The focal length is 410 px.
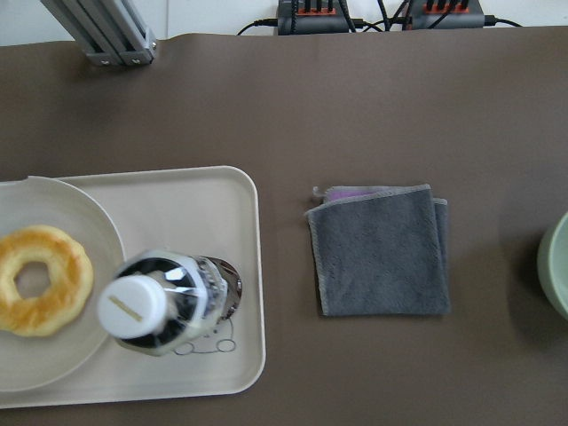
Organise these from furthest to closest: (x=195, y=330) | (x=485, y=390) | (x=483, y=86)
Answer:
1. (x=483, y=86)
2. (x=485, y=390)
3. (x=195, y=330)

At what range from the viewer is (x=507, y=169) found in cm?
42.2

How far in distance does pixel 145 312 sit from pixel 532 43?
473 millimetres

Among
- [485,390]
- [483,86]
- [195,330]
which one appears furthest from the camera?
[483,86]

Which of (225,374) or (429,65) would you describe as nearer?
(225,374)

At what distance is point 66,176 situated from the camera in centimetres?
42.7

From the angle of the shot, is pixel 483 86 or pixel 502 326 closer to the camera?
pixel 502 326

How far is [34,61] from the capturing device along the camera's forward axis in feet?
1.47

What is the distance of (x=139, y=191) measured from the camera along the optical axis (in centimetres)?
42.2

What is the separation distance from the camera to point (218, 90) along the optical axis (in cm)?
44.1

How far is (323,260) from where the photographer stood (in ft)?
1.32

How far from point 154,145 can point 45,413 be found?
28.2cm

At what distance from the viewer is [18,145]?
43.4 cm

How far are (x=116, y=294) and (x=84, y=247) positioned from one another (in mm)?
212

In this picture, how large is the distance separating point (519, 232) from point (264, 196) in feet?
0.85

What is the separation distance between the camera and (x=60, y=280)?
379mm

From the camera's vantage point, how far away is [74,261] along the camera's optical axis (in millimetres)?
382

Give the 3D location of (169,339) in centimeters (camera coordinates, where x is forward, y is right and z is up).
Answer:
(24.2, -6.8, -7.5)

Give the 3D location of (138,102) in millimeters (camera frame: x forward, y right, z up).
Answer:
(440, -158, 117)

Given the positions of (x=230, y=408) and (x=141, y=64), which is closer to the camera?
(x=230, y=408)

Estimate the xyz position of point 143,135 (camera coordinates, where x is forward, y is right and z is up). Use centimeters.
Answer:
(43.4, -15.0, 8.1)

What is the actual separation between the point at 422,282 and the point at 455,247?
5.3 cm

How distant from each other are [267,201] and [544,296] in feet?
0.95
